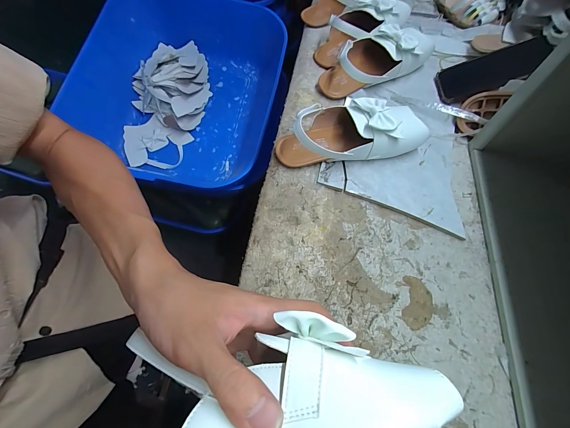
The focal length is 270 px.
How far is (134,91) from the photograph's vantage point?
2.788ft

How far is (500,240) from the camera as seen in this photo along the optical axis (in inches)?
14.05

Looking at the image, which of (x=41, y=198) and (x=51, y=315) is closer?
(x=51, y=315)

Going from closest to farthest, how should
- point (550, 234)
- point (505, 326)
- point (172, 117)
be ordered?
point (505, 326) → point (550, 234) → point (172, 117)

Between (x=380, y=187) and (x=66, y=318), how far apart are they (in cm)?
45.7

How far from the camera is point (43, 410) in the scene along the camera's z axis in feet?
1.120

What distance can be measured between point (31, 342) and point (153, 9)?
0.916 meters

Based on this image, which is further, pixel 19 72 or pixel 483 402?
pixel 483 402

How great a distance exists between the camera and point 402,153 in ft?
1.276

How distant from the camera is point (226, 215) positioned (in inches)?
36.10

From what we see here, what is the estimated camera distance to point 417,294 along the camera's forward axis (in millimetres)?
327

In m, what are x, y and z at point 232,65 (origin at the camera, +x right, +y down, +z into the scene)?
(-0.174, -0.493, 0.916)

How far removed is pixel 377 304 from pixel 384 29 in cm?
42.1

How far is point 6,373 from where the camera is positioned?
0.276 metres

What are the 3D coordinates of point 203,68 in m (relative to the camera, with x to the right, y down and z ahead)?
(-0.254, -0.458, 0.863)

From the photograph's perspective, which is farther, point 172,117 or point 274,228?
point 172,117

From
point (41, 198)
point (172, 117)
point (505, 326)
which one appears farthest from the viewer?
point (172, 117)

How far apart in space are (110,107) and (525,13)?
1026 mm

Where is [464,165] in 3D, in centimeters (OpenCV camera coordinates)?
(26.9, -7.2, 41.2)

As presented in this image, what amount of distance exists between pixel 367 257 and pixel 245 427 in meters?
0.248

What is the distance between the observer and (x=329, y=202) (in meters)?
0.379

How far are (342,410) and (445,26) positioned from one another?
69.3 cm

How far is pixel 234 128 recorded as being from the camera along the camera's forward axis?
862mm
